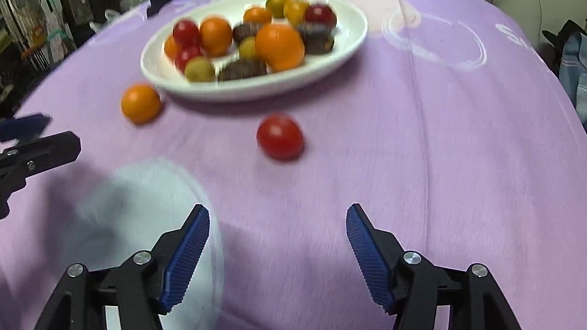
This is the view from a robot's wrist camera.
1. How wide is the red tomato near (x=280, y=137) from the gripper's point of view (meters)?
Around 0.027 meters, I'd say.
2. Find the depth of the white plate. In meters, please.
It's roughly 0.222 meters from the lens.
